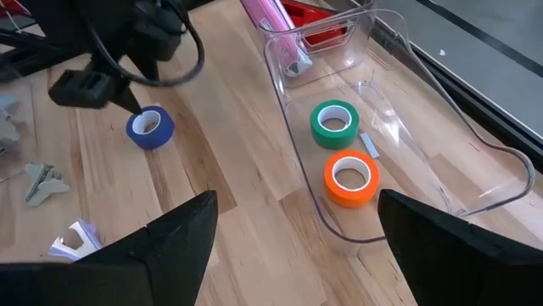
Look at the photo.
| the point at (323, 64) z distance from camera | 0.44 metres |
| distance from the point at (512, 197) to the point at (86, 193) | 0.52 metres |
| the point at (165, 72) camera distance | 0.48 metres |
